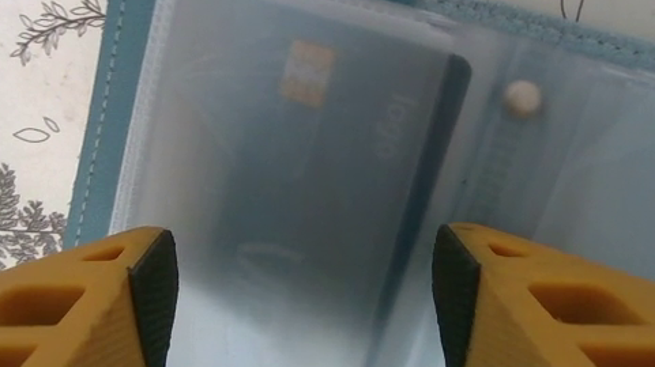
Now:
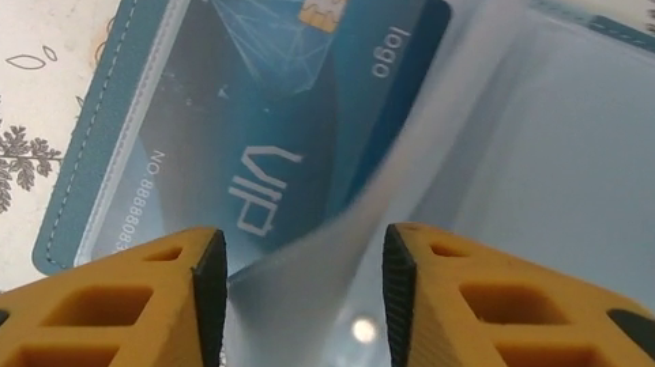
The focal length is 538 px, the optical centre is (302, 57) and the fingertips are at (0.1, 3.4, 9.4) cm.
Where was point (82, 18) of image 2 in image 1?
[75, 84]
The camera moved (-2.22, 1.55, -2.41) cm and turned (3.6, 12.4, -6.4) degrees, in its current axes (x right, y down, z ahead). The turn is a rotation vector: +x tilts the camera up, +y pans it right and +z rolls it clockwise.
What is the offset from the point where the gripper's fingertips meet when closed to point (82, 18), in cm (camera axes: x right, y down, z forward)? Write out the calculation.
Same point in image 1: (75, 84)
Lens distortion: small
With the camera's turn undone = (75, 84) rotated by (-3.6, -12.4, 6.4) degrees = (-84, 88)
Disparity in x = -84 - 82 = -166 px
Pixels from centre = -84 - 302 = -386 px
Depth = (focal length · move right - pixels from centre · move ahead) / disparity = (538 · (-2.22) - (-386) · (-2.41)) / (-166) = (-1194.36 - 930.26) / (-166) = -2124.62 / (-166) = 12.8 cm
Right of the camera = (x - centre x) · depth / focal length = (82 - 302) · 12.8 / 538 = -5.2 cm
Down from the camera = (y - centre y) · depth / focal length = (18 - 57) · 12.8 / 538 = -0.9 cm
Offset = (right, down, depth) - fingertips = (-5.2, -0.9, 12.8) - (0.1, 3.4, 9.4) = (-5.3, -4.3, 3.4) cm
Is that point where the fingertips would close? no
